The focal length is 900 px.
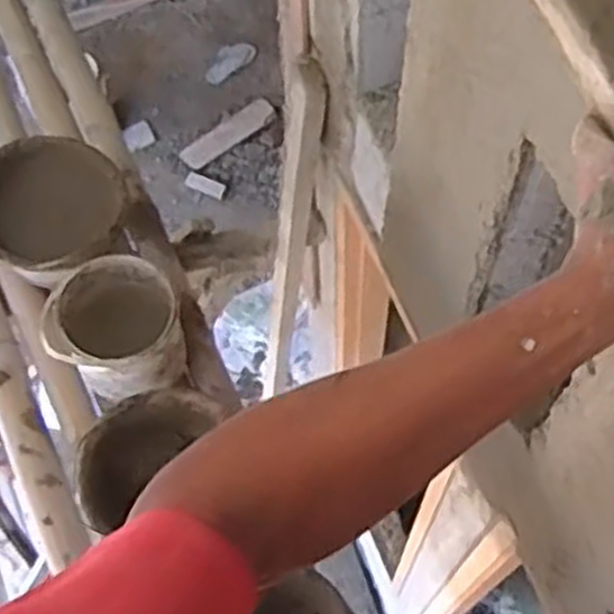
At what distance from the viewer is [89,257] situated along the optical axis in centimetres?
149.5

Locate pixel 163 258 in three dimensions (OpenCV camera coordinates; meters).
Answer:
(-0.265, -0.086, 1.698)

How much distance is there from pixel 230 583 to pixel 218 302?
1.467 m

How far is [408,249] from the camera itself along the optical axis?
4.330ft

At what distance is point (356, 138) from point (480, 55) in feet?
1.943

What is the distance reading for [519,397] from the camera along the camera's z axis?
0.436 metres

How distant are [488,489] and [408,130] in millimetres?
531

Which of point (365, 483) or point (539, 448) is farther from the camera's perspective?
point (539, 448)

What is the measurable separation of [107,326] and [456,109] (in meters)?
0.777

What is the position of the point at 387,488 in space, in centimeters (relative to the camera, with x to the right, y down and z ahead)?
(4.0, 8.9, 42.8)

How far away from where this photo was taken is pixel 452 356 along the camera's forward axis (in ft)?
1.410

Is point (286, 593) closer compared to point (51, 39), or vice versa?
point (286, 593)

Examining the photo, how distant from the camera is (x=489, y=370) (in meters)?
0.429

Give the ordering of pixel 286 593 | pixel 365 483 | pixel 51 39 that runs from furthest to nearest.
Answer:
1. pixel 51 39
2. pixel 286 593
3. pixel 365 483

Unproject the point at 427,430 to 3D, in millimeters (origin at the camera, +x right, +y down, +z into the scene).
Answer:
(58, 60, 424)

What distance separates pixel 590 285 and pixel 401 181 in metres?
0.804

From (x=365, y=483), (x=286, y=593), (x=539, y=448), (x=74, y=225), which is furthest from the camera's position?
(x=74, y=225)

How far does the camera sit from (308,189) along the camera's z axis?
1613 millimetres

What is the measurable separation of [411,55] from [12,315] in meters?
0.967

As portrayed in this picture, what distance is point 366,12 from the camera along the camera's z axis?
3.900 ft

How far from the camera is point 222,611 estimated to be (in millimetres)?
330

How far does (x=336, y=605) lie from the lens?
127.6 centimetres
